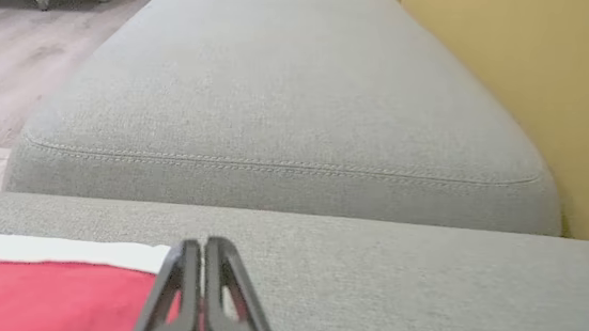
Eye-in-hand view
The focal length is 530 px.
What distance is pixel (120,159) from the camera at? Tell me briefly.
Pixel (120,159) sits 48.0cm from the camera.

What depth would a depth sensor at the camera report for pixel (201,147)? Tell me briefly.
Pixel (201,147) sits 49.5cm from the camera.

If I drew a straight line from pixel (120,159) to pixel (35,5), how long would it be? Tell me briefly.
The real-world distance between pixel (120,159) and pixel (35,5) is approximately 236.2cm.

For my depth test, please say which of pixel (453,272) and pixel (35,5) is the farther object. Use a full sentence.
Of the two, pixel (453,272) and pixel (35,5), the farther is pixel (35,5).

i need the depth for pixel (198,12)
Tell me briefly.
The camera's distance to pixel (198,12) comes out to 85.9cm.

